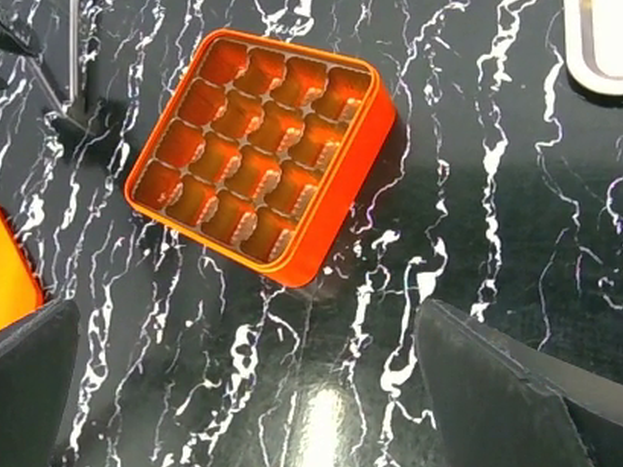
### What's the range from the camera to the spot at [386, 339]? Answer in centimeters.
45.7 centimeters

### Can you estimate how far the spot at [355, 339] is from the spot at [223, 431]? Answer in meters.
0.134 meters

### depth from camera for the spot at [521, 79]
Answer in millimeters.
482 millimeters

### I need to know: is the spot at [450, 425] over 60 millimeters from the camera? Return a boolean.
true

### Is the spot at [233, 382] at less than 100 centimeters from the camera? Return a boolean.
true

